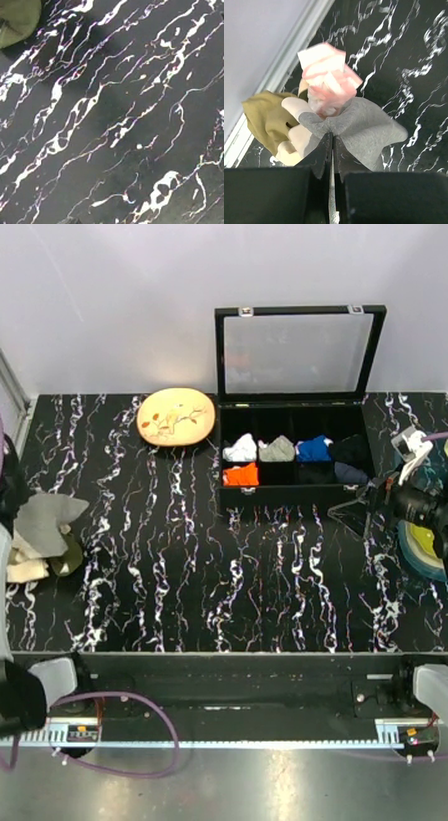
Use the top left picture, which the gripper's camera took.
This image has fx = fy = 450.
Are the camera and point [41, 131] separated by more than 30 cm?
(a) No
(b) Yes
(b) Yes
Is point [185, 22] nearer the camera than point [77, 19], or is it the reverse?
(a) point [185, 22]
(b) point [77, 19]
(a) point [185, 22]
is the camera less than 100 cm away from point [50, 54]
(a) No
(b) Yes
(b) Yes
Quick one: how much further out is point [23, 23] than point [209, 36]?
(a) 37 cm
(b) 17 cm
(b) 17 cm
